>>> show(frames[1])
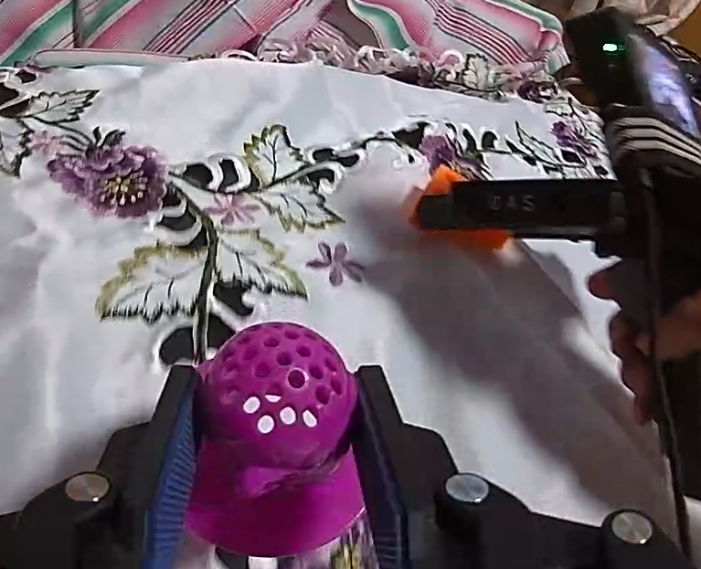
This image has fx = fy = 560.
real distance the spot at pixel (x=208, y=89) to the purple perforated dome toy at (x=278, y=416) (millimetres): 292
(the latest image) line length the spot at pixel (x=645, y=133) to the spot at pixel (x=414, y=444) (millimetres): 166
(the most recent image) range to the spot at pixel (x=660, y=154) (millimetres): 191
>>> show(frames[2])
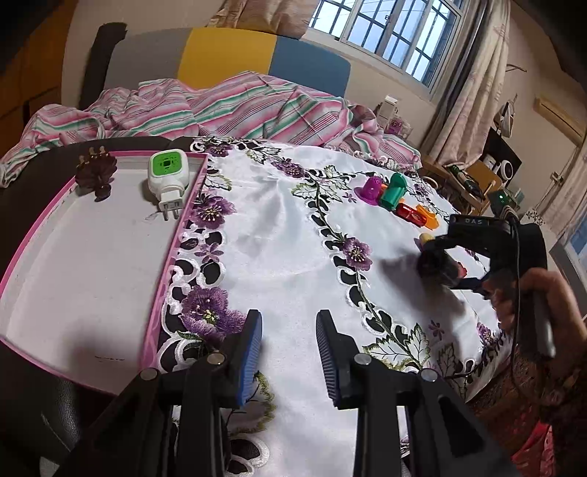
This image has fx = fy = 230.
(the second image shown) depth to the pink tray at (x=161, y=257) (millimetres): 188
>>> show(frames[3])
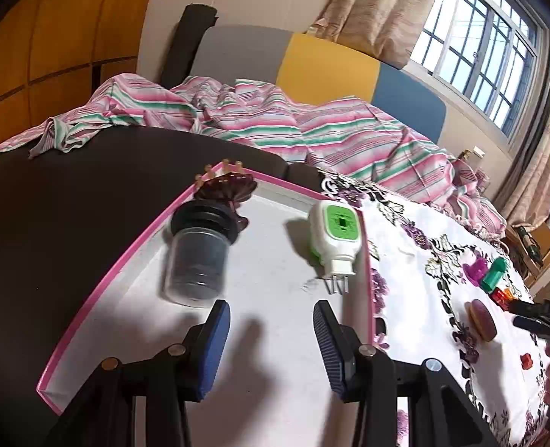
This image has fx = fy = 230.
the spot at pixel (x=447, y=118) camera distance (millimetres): 984
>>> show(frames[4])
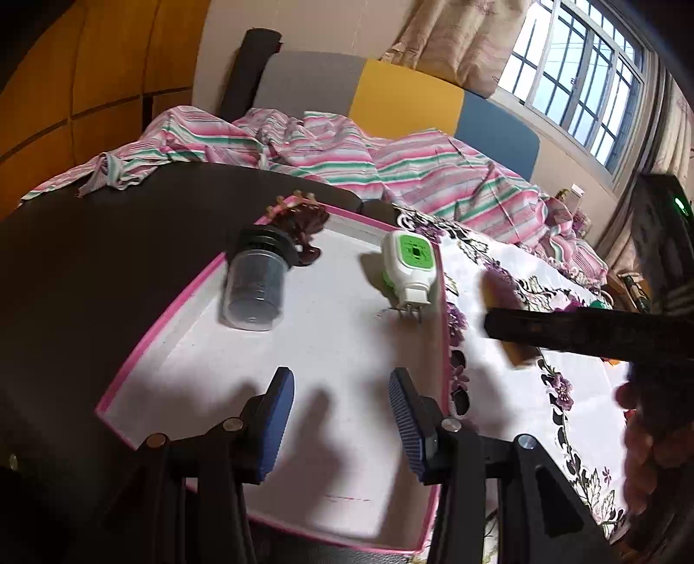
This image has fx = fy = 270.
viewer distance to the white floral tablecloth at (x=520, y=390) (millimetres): 215
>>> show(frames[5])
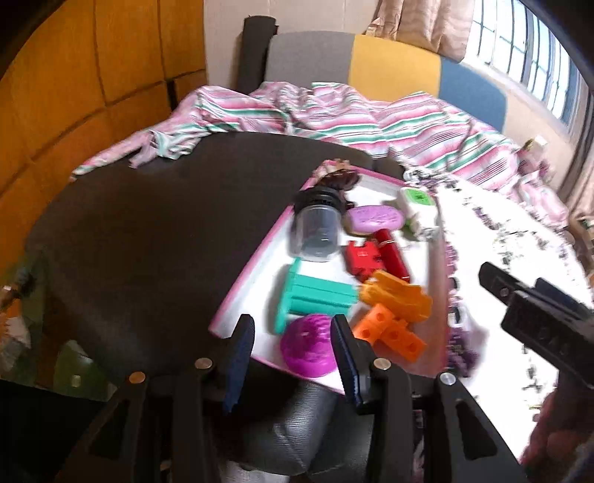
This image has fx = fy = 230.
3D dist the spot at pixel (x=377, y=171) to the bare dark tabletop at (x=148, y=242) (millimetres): 411
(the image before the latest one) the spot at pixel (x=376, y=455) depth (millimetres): 149
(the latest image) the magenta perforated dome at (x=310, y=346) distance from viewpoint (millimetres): 154
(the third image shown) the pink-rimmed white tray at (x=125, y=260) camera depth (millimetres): 147
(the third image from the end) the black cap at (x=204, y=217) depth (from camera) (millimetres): 168
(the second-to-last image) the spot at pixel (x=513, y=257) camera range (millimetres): 431
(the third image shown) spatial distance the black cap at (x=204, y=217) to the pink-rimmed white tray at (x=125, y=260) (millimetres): 71
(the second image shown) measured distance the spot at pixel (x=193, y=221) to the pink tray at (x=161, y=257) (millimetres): 62
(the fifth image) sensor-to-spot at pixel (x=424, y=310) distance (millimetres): 186
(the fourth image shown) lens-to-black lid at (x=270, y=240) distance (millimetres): 196
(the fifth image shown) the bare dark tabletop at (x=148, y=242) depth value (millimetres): 275
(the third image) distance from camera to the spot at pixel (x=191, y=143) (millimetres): 400
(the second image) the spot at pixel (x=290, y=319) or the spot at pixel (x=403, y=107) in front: spot at pixel (x=290, y=319)
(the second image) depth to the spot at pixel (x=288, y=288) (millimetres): 212
